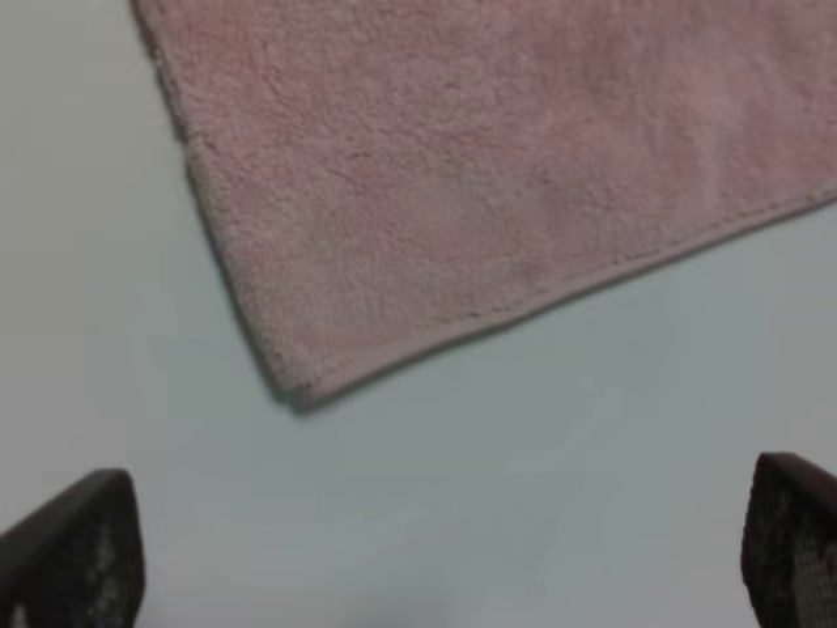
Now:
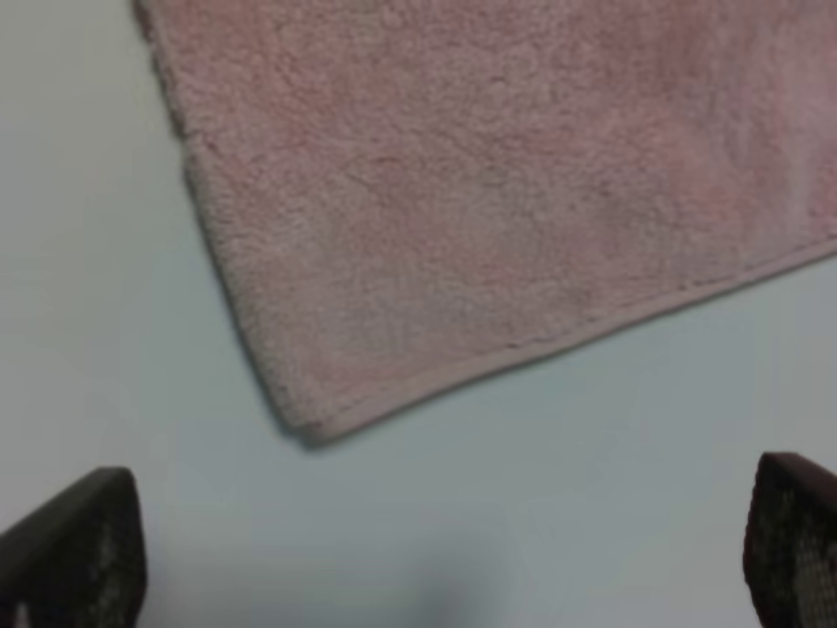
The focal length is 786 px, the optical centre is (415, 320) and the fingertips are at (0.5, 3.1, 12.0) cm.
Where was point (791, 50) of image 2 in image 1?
[697, 56]
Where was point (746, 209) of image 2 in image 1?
[666, 192]
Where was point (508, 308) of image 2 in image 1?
[468, 281]
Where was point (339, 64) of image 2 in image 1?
[316, 75]
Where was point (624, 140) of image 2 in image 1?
[560, 135]
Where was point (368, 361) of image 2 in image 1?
[349, 329]
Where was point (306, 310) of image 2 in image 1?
[295, 286]
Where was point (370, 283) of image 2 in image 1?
[350, 261]
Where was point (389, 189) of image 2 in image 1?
[362, 179]
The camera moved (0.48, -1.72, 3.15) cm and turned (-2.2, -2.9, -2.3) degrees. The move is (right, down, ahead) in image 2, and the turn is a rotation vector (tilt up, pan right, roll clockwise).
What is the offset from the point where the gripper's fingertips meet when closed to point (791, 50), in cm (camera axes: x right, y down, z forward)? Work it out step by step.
In image 1: (697, 56)
Lens distortion: small
Corrected for the turn = (697, 56) rotated by (2.2, 2.9, 2.3) degrees = (758, 29)
Disparity in x = 758 - 791 = -33 px
Pixels from centre = 758 - 415 = 343 px
Depth = (focal length * move right - pixels from centre * move ahead) / disparity = (786 * 0.48 - 343 * 3.15) / (-33) = (377.28 - 1080.45) / (-33) = -703.17 / (-33) = 21.3 cm
Right of the camera = (x - centre x) * depth / focal length = (791 - 415) * 21.3 / 786 = 10.2 cm
Down from the camera = (y - centre y) * depth / focal length = (50 - 320) * 21.3 / 786 = -7.3 cm
Offset = (right, down, depth) - fingertips = (10.2, -7.3, 21.3) - (0.5, 3.1, 12.0) = (9.7, -10.4, 9.3) cm
Would closing now pinch that exact spot? no
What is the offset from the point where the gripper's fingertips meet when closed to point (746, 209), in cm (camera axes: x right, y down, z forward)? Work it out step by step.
In image 1: (666, 192)
Lens distortion: small
Corrected for the turn = (666, 192) rotated by (2.2, 2.9, 2.3) degrees = (718, 169)
Disparity in y = 169 - 209 = -40 px
Pixels from centre = 169 - 320 = -151 px
Depth = (focal length * move down - pixels from centre * move ahead) / disparity = (786 * (-1.72) - (-151) * 3.15) / (-40) = (-1351.92 - (-475.65)) / (-40) = -876.27 / (-40) = 21.9 cm
Right of the camera: about 9.1 cm
Down from the camera: about -3.0 cm
Offset = (right, down, depth) - fingertips = (9.1, -3.0, 21.9) - (0.5, 3.1, 12.0) = (8.6, -6.1, 9.9) cm
Would closing now pinch that exact spot? no
